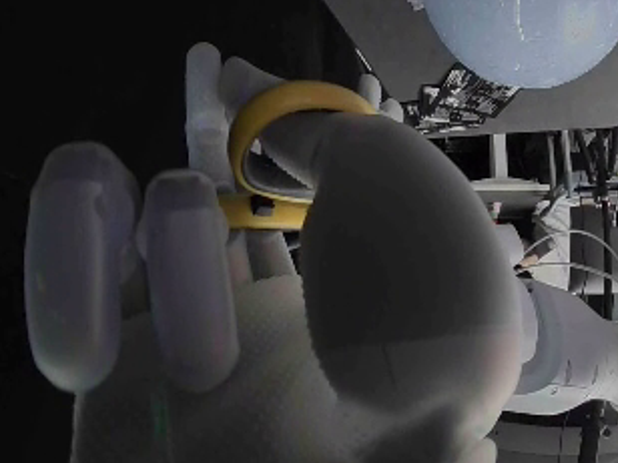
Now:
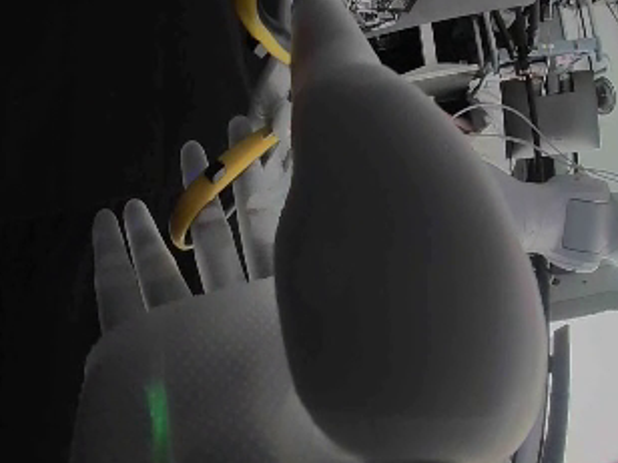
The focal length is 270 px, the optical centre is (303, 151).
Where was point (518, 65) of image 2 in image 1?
[597, 190]
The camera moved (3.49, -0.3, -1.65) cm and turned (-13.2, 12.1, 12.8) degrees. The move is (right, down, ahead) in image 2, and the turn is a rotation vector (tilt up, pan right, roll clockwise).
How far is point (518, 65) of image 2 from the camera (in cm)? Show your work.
Same point in image 1: (597, 190)
Lens distortion: too large to triangulate
Estimated depth ≈ 64.8 cm
